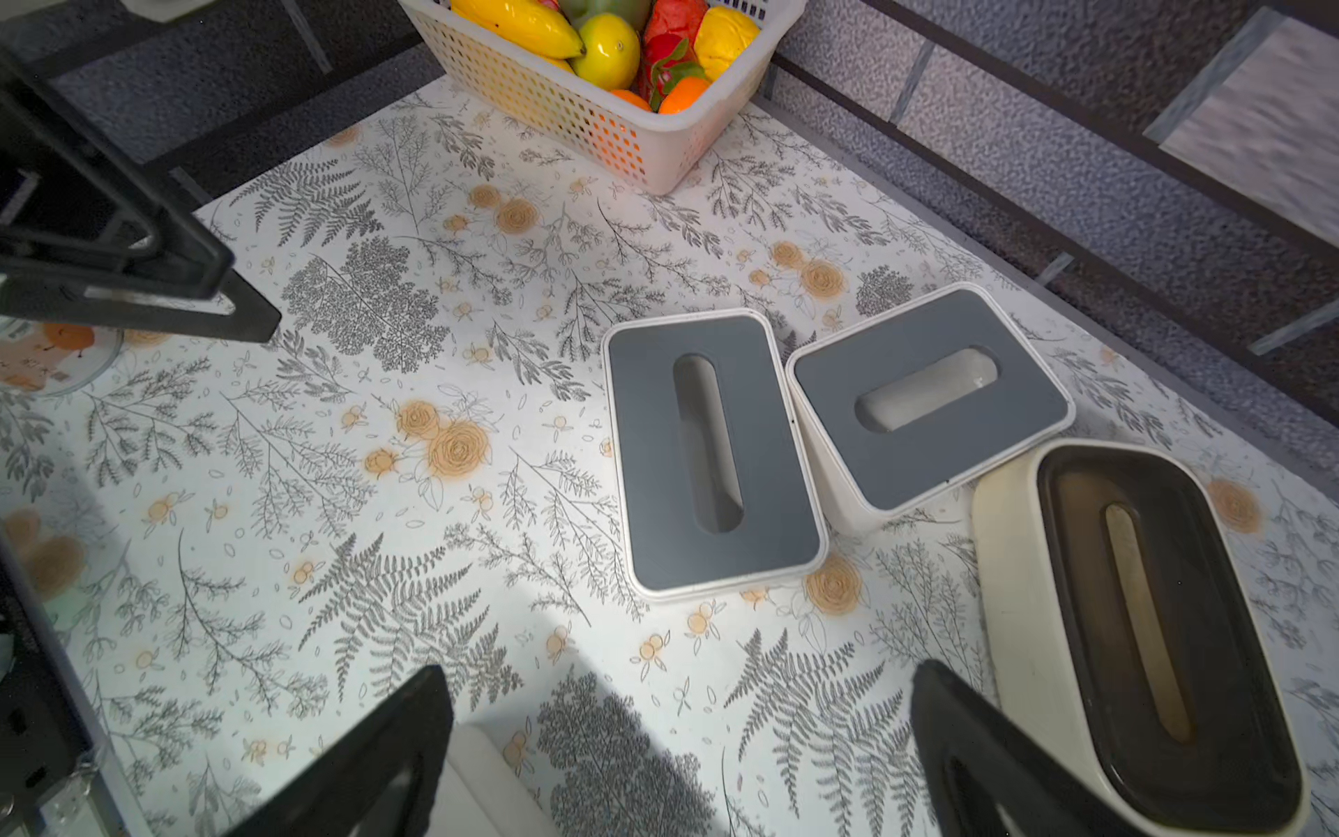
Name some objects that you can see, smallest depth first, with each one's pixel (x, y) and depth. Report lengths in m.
1. gray-topped tissue box: [717, 489], 0.304 m
2. gray-topped tissue box: [900, 407], 0.344 m
3. white plastic basket: [653, 151], 0.400 m
4. yellow lemon: [611, 60], 0.422 m
5. orange fruit: [689, 90], 0.423 m
6. yellow lemon: [723, 33], 0.461 m

